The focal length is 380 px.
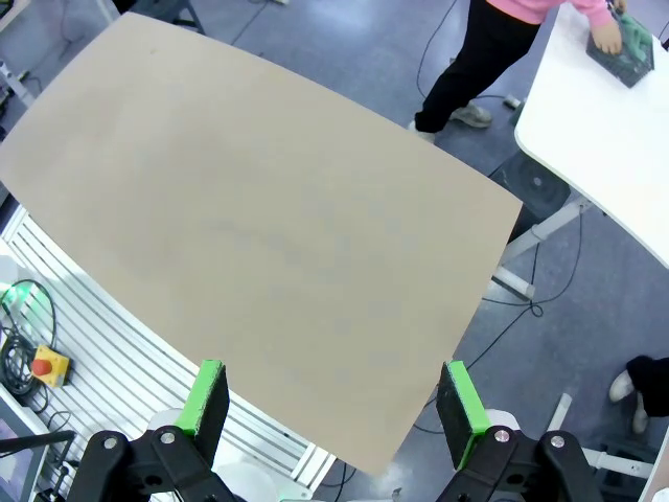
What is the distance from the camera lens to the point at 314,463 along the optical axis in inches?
26.86

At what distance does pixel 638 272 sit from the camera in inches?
64.53

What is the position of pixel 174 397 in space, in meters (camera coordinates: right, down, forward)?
(-0.338, 0.289, 0.704)

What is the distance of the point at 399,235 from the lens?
67.9 centimetres

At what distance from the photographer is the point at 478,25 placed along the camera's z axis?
3.102 feet

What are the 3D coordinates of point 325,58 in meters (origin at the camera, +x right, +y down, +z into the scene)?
(-0.060, -1.106, 1.890)

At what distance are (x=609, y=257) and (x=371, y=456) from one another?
70.74 inches

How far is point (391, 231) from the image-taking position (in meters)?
0.680

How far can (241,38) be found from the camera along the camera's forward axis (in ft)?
6.286

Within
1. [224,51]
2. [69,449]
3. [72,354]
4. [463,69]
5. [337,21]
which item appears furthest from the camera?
[337,21]

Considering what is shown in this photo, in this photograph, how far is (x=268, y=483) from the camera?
63.2 centimetres

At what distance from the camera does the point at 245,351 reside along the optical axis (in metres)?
0.608

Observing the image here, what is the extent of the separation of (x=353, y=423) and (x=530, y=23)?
1.131m

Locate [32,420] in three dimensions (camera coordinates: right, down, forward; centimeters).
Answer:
(-69.9, 37.3, 60.9)

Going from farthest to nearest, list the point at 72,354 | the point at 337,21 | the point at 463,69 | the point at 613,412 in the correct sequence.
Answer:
the point at 337,21 > the point at 613,412 > the point at 463,69 > the point at 72,354

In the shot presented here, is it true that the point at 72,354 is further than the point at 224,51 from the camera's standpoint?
No

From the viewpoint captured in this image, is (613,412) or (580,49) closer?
(580,49)

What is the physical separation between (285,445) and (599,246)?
1.832 metres

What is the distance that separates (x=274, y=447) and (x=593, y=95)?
1.221 m

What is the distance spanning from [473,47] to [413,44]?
1.080 metres

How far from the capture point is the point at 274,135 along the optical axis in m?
0.723

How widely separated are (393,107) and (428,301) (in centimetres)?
144.9

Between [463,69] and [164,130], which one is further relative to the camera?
[463,69]
